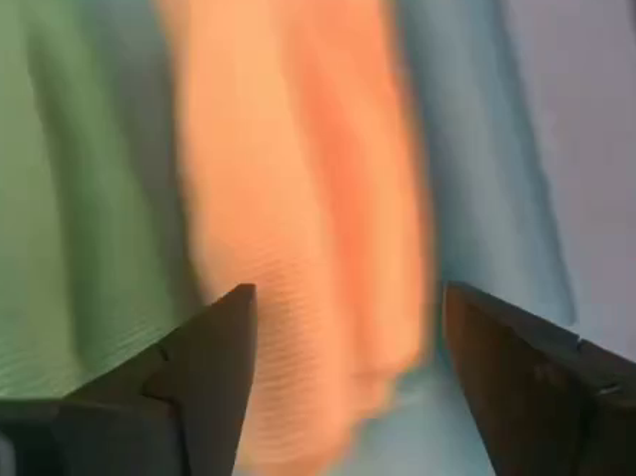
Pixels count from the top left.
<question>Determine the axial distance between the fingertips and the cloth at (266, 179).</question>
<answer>around 1.0 in</answer>
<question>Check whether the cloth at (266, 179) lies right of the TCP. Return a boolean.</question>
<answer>false</answer>
